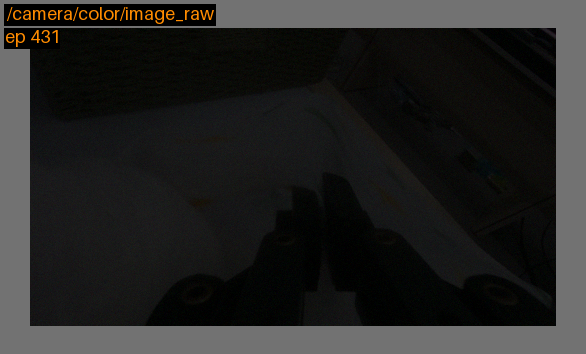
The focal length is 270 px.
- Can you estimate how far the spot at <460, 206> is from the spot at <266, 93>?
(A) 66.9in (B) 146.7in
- (A)
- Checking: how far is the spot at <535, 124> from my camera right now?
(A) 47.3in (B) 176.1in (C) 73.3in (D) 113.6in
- (A)
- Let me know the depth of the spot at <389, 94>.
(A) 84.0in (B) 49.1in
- (A)
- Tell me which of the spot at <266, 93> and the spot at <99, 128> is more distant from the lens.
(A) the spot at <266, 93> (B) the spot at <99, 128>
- (A)
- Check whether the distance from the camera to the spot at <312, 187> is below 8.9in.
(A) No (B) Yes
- (B)
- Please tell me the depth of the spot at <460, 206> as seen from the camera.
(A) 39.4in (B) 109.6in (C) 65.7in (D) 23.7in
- (C)
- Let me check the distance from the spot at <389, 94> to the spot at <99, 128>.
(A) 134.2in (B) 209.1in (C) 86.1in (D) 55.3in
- (C)
